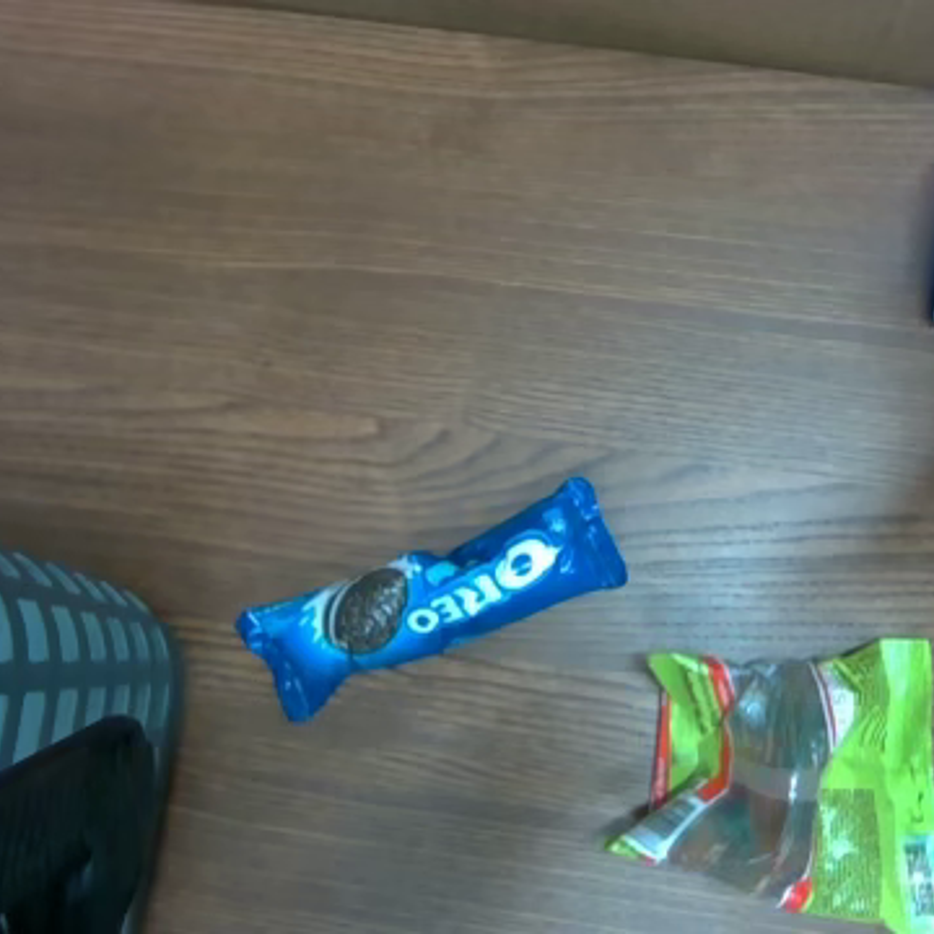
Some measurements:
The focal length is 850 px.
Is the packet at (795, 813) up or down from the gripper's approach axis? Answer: Down.
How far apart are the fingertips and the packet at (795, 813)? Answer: ~33.1 cm.
